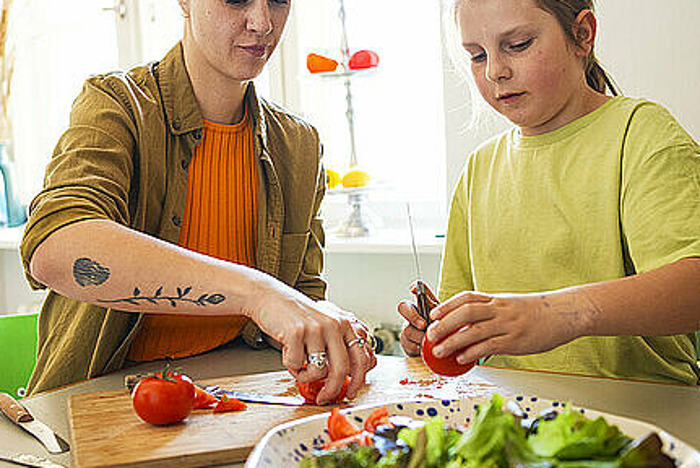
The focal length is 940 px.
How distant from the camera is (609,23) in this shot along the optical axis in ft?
7.00

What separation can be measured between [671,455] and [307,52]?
7.60 ft

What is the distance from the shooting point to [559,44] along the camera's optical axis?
1448 mm

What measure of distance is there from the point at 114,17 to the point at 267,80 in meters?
0.76

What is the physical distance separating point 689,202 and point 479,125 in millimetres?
1112

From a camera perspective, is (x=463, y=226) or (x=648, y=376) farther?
(x=463, y=226)

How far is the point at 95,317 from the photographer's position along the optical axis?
4.94 feet

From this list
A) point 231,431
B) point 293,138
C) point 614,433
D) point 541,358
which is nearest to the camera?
point 614,433

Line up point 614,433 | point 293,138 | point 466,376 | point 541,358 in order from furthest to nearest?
point 293,138 → point 541,358 → point 466,376 → point 614,433

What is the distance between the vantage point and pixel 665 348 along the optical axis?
56.1 inches

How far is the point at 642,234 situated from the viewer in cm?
132

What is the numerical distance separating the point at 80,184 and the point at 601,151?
2.61 feet

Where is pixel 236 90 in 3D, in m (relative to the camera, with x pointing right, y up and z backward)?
(-0.20, 0.26, -1.69)

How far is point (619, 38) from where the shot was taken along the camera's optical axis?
2.12 metres

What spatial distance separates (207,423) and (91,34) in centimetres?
275

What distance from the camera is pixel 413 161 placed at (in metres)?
2.88

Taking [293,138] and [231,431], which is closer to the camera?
[231,431]

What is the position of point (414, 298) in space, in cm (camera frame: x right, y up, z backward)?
(10, -10, -142)

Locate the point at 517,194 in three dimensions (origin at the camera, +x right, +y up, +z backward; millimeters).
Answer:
(283, 67, -1586)

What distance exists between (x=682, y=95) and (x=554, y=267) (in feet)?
2.54

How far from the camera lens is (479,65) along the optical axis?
1.48 metres

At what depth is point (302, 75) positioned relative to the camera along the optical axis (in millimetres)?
2881

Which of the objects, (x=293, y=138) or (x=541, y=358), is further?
(x=293, y=138)
